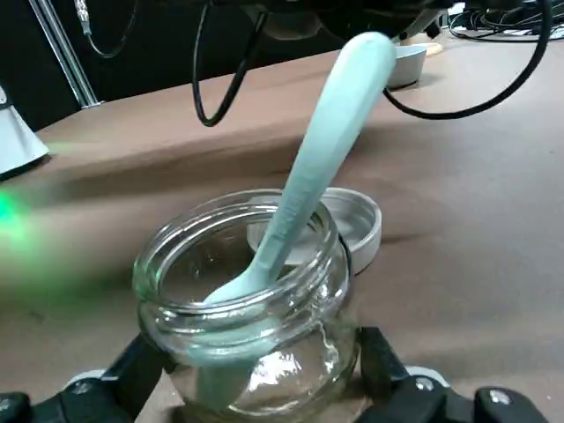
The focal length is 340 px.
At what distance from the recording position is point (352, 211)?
8.97 inches

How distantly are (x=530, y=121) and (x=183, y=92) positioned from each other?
88.4cm

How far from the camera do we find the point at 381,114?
1.465 ft

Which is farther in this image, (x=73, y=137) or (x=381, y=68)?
(x=73, y=137)

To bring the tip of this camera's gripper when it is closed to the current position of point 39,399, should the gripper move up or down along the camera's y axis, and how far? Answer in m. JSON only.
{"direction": "down", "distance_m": 0.037}

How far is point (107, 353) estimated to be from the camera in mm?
184

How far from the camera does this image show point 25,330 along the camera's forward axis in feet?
0.70

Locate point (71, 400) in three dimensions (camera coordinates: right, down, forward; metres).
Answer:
(-0.057, 0.050, 0.091)

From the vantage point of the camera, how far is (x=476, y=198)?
0.24 metres

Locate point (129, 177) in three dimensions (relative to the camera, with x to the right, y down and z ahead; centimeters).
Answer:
(-19.2, -4.5, 42.7)

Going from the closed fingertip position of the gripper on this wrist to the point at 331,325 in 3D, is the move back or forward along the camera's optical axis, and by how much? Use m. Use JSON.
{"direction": "back", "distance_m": 0.032}

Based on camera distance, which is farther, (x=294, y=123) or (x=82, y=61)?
(x=82, y=61)

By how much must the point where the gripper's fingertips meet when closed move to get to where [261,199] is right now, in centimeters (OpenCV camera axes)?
(-0.3, -6.1, 1.9)

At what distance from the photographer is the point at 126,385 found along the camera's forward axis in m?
0.11

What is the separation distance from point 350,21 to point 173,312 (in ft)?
0.62

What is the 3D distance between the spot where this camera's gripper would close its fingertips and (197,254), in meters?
0.05

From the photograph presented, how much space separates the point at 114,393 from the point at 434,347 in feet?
0.41

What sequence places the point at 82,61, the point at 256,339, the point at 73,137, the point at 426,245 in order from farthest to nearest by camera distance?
the point at 82,61 > the point at 73,137 > the point at 426,245 > the point at 256,339

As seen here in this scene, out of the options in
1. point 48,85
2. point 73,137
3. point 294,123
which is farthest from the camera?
point 48,85

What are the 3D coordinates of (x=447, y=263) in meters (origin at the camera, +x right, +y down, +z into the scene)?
(0.092, 0.028, 0.191)

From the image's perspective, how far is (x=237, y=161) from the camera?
1.313ft

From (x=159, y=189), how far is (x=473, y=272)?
0.31 metres

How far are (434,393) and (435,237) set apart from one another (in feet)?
0.44

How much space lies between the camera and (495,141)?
1.017ft

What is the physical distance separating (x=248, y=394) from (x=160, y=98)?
3.283ft

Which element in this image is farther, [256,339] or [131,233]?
[131,233]

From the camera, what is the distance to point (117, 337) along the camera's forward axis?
0.19 m
